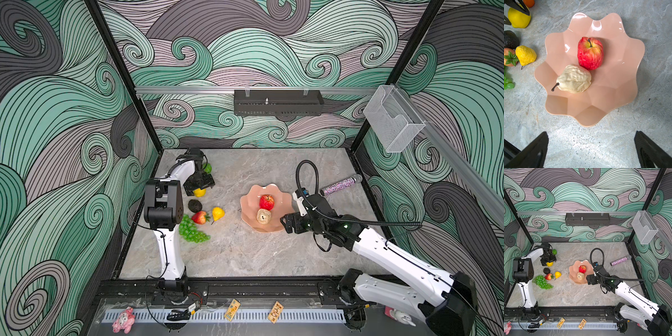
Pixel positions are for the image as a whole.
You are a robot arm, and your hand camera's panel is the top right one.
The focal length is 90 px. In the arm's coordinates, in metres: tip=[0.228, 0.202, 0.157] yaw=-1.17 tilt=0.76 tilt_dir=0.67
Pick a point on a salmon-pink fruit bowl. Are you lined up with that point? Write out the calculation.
Salmon-pink fruit bowl: at (620, 80)
Where the gripper would land if lowered vertically: (605, 119)
Error right in the picture ≈ 0.041 m
Error up in the picture ≈ 0.085 m
Picture right, in the arm's axes = (cos(yaw), sin(yaw)) = (cos(-1.17), sin(-1.17)) = (0.390, -0.921)
Picture up, in the arm's axes = (-sin(yaw), cos(yaw)) = (0.921, 0.390)
Move = error right * picture right + error up * picture up = 0.041 * (0.390, -0.921) + 0.085 * (0.921, 0.390) = (0.094, -0.005) m
Goal = tip + move = (0.228, 0.202) + (0.094, -0.005) = (0.322, 0.197) m
Length of the move = sqrt(0.094^2 + (-0.005)^2) = 0.094 m
Lined up (within 0.02 m)? 0.094 >= 0.02, so no
